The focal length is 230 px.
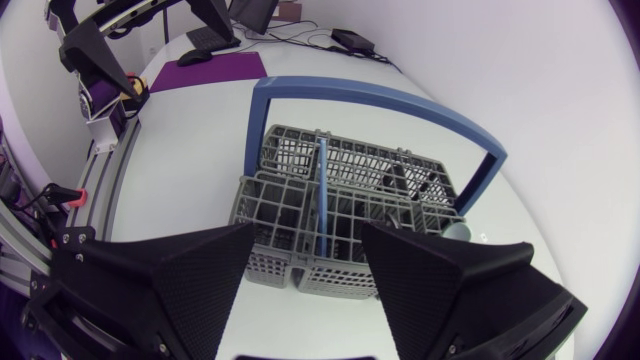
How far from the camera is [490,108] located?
1.640 ft

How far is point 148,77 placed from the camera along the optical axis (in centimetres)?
55.2

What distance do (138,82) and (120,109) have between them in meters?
0.176

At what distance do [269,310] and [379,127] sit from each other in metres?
0.435

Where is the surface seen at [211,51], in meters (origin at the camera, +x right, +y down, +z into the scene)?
(-0.377, -0.444, 0.723)

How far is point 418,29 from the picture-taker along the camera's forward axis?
68.9 centimetres

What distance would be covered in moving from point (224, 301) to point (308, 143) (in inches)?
7.23

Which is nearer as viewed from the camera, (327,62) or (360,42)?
(327,62)

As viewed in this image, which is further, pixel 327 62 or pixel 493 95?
pixel 327 62

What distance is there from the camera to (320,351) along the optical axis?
0.191m

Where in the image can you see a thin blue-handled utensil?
[322,195]

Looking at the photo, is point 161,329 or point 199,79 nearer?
point 161,329

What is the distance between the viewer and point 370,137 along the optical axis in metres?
0.470

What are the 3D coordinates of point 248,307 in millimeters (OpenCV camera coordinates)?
(-71, 158, 216)

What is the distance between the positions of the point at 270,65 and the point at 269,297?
0.653 meters

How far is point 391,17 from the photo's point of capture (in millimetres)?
810

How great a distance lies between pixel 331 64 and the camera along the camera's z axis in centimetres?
75.2

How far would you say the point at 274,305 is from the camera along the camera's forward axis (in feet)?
0.734
